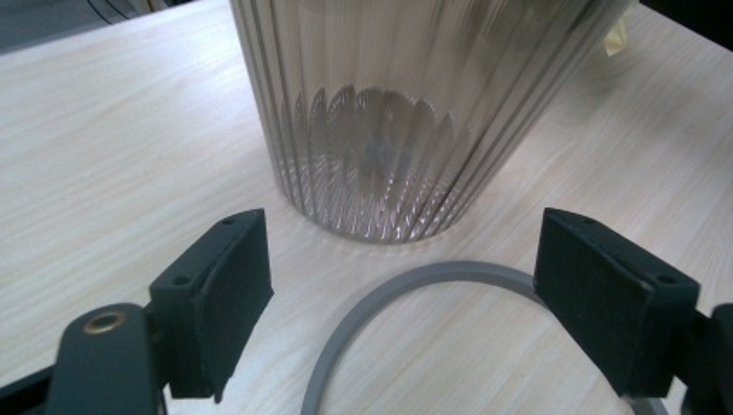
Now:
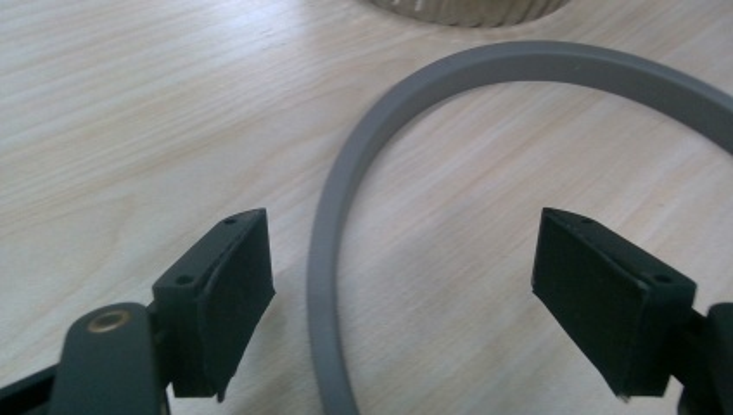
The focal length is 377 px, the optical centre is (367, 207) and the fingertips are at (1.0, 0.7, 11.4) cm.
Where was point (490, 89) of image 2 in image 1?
[412, 293]
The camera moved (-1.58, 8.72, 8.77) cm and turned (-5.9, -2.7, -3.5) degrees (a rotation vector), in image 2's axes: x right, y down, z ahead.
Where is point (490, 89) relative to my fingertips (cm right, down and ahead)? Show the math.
Match in image 1: (412, 293)
Lens distortion: small
Without the rotation = (412, 293) rotated by (5.9, 2.7, 3.5) degrees = (425, 256)
Shift in y = 256 − 89 = 167 px
Pixels from centre = 256 − 207 = 49 px
Depth = (focal length × move down − pixels from centre × move ahead) / shift = (377 × 8.72 − 49 × 8.77) / 167 = (3287.44 − 429.73) / 167 = 2857.71 / 167 = 17.1 cm
Right of the camera = (x − centre x) × depth / focal length = (490 − 367) × 17.1 / 377 = 5.6 cm
Down from the camera = (y − centre y) × depth / focal length = (89 − 207) × 17.1 / 377 = -5.4 cm
From the fingertips = (right, down, depth) − fingertips = (5.6, -5.4, 17.1) − (1.0, 0.7, 11.4) = (4.6, -6.1, 5.7) cm
Would closing now pinch that exact spot? no
